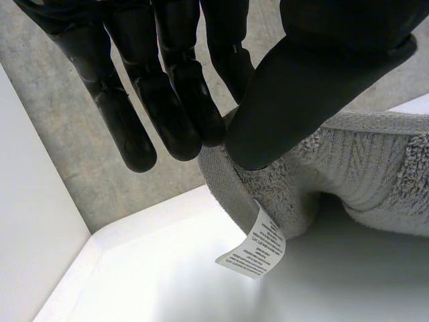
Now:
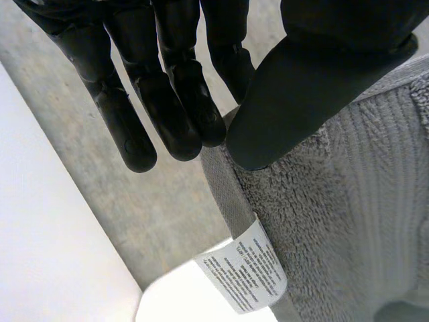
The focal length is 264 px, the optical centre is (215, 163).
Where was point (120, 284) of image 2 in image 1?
[63, 219]
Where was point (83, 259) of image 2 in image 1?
[12, 180]
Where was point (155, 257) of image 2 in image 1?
[111, 198]
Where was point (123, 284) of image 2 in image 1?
[66, 220]
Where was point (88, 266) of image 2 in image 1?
[18, 190]
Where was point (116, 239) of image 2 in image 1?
[66, 171]
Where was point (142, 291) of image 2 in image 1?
[91, 234]
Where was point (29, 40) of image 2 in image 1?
out of view
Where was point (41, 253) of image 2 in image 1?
out of view
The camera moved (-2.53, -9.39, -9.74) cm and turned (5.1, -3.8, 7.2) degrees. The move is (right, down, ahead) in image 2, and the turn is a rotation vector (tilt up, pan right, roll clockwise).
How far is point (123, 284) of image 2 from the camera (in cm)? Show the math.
Same point in image 1: (66, 220)
Lens distortion: small
Corrected for the turn = (66, 220) rotated by (-5.1, 3.8, -7.2) degrees = (94, 260)
Shift in x = 94 - 123 = -29 px
Pixels from centre = 94 - 215 = -121 px
Depth = (focal length × move right - pixels from centre × move ahead) / shift = (264 × (-2.53) - (-121) × (-9.74)) / (-29) = (-667.92 - 1178.54) / (-29) = -1846.46 / (-29) = 63.7 cm
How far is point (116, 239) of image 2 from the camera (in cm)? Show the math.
Same point in image 1: (66, 171)
Lens distortion: small
Corrected for the turn = (66, 171) rotated by (-5.1, 3.8, -7.2) degrees = (91, 211)
Shift in y = 211 - 239 = -28 px
Pixels from centre = 211 - 163 = 48 px
Depth = (focal length × move down - pixels from centre × move ahead) / shift = (264 × (-9.39) - 48 × (-9.74)) / (-28) = (-2478.96 - (-467.52)) / (-28) = -2011.44 / (-28) = 71.8 cm
